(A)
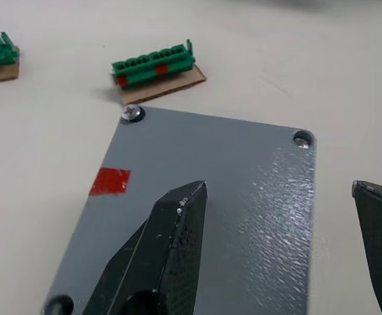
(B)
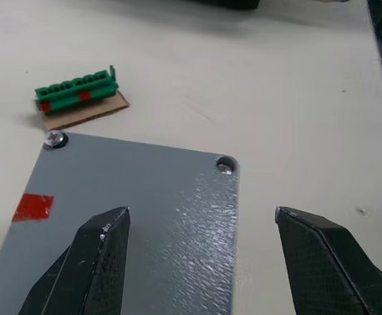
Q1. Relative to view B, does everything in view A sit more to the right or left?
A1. Right

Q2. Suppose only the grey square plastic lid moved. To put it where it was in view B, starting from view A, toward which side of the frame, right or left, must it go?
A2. Left

